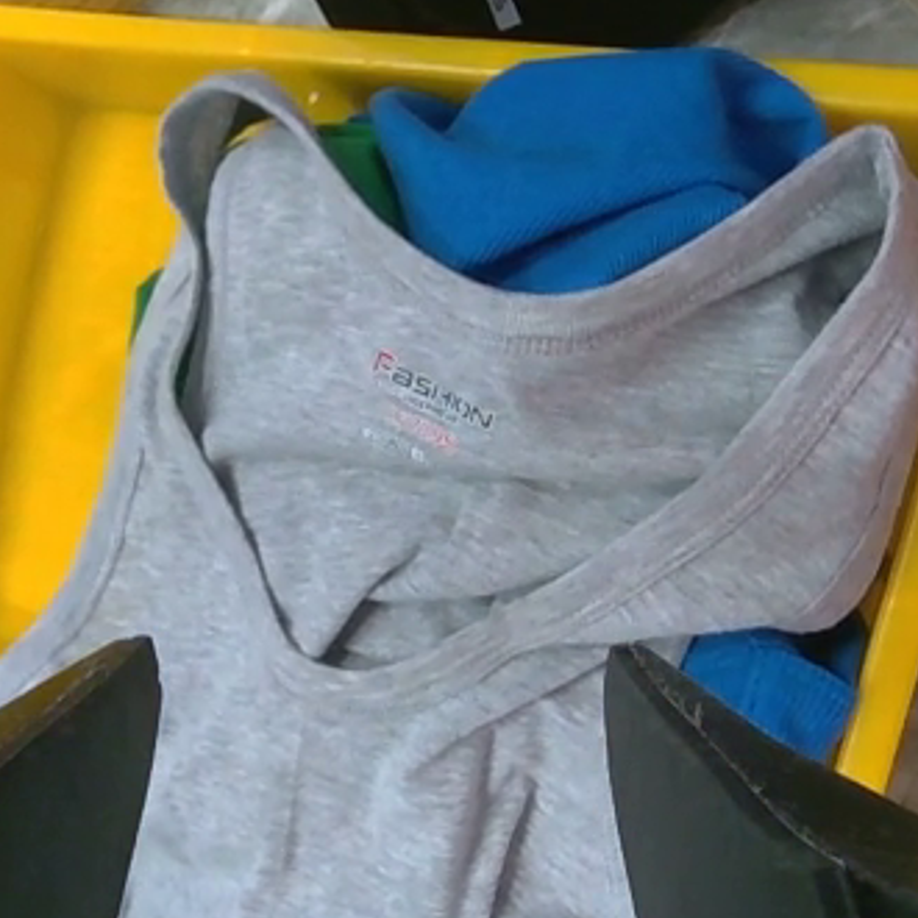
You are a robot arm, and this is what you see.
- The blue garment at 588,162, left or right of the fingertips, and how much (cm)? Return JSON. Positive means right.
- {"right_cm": 4.5}
